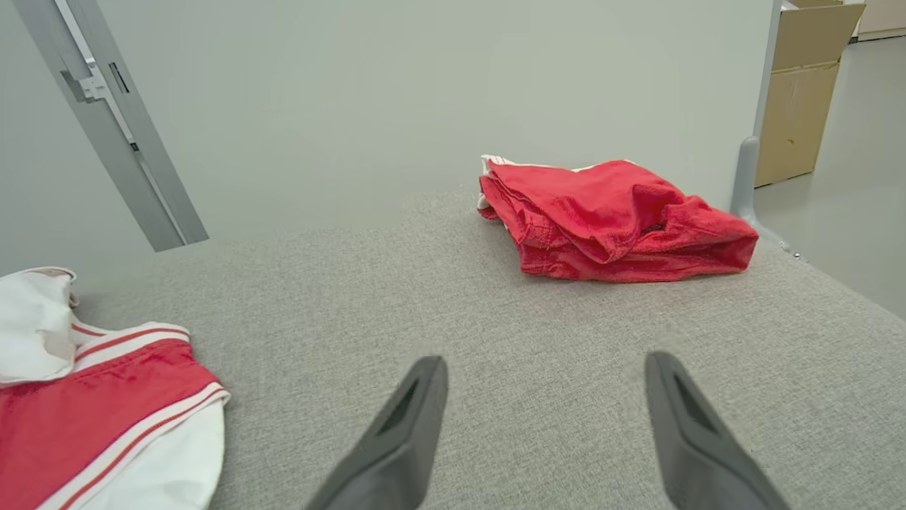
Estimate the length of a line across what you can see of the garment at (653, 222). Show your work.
Actual size: about 19.3 cm
Endpoints: (484, 216), (749, 226)
Apparent size = sqrt((749 - 484)^2 + (226 - 216)^2) = 265 px
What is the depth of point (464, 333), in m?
0.28
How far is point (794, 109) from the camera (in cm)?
132.7
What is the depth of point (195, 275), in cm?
37.0
